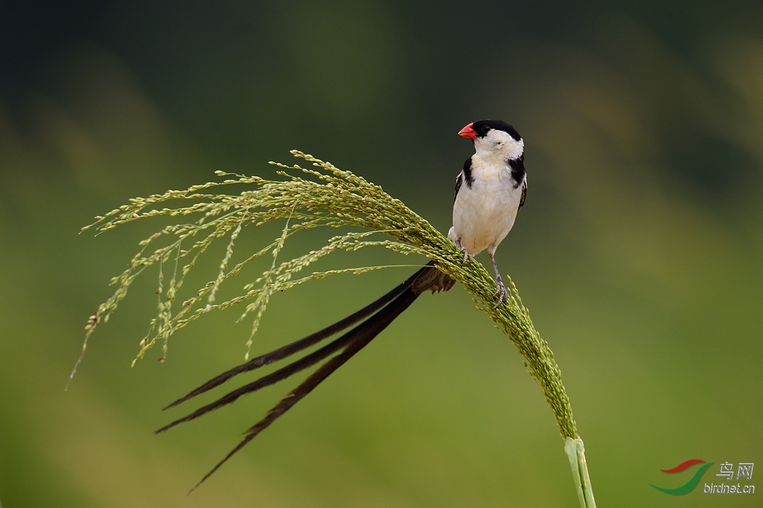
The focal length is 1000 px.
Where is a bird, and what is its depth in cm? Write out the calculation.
Position in the image: (469, 233)
Endpoints: (191, 489), (521, 166)
Apparent span = √((521 - 191)² + (489 - 166)²) = 462 px
Actual span ≈ 23.5 cm
Distance = focal length × actual span / apparent span = 1000 × 23.5 / 462 = 50.9 cm
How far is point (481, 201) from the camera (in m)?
0.509
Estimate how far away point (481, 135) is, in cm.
51.8
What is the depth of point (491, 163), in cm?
51.3
